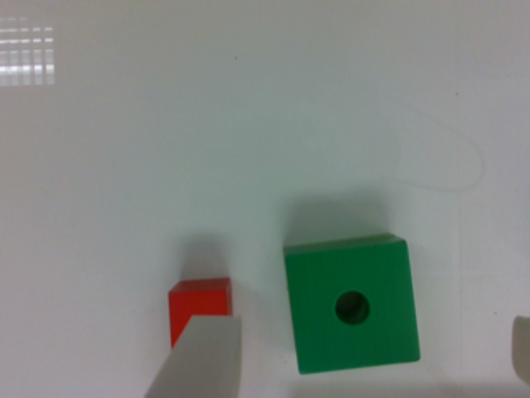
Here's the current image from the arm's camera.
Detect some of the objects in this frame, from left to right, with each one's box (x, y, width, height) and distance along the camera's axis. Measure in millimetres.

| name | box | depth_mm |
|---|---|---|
| red block | [169, 279, 63, 68] | 246 |
| green cube with hole | [283, 234, 138, 141] | 269 |

